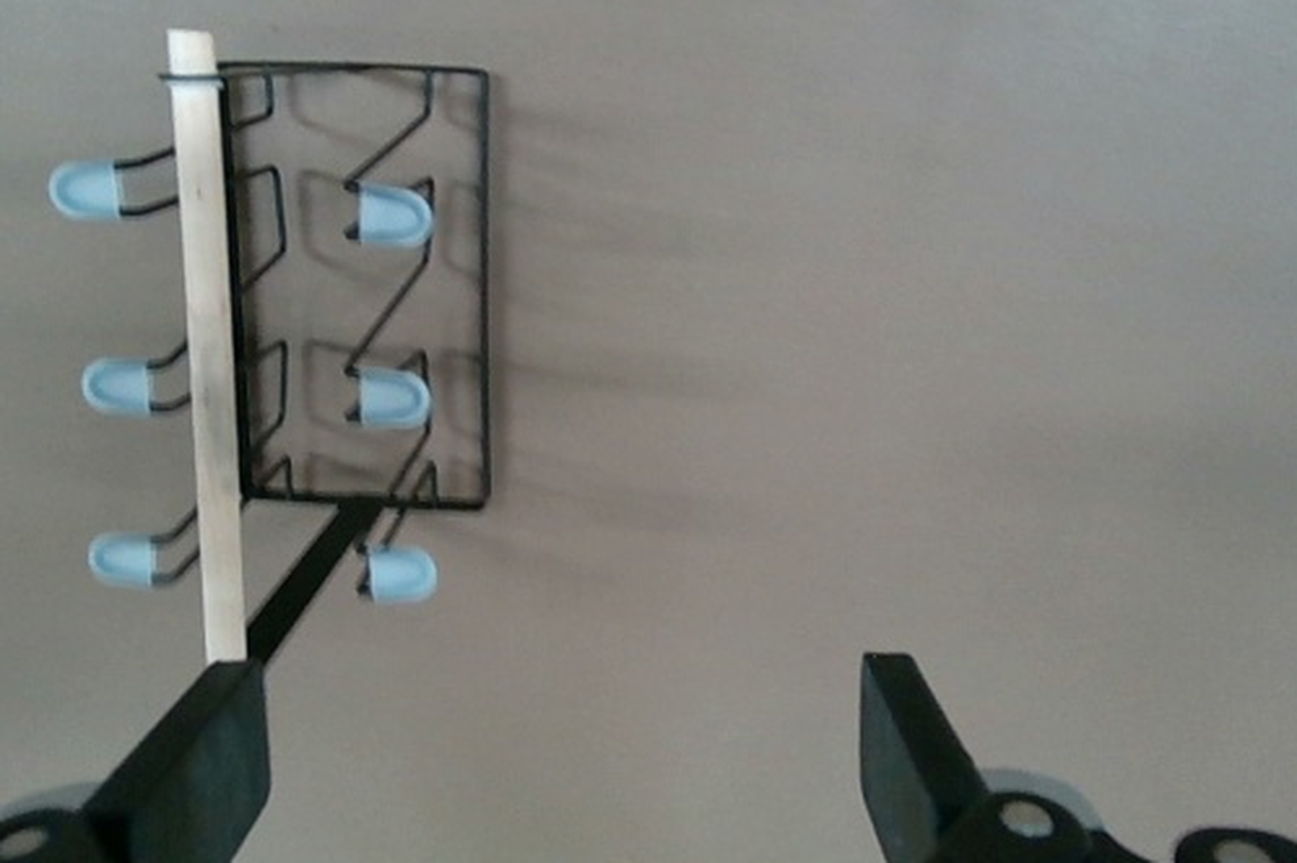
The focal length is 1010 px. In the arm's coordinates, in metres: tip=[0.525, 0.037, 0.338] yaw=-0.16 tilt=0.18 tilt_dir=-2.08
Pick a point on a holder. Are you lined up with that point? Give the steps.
Holder: pixel (378, 287)
Going straight down, the gripper lands at: (652, 246)
Gap right in the image ≈ -0.138 m
Gap up in the image ≈ -0.019 m
Image right, in the arm's axes = (cos(yaw), sin(yaw)) = (cos(-0.16), sin(-0.16)) = (0.987, -0.159)
Image up, in the arm's axes = (-sin(yaw), cos(yaw)) = (0.159, 0.987)
Move = gap right × image right + gap up × image up = -0.138 × (0.987, -0.159) + (-0.019) × (0.159, 0.987) = (-0.139, 0.003) m
Target = tip + move = (0.525, 0.037) + (-0.139, 0.003) = (0.386, 0.040) m
Length of the move = √((-0.139)² + 0.003²) = 0.139 m
Lined up (within 0.02 m)? 0.139 ≥ 0.02, so no
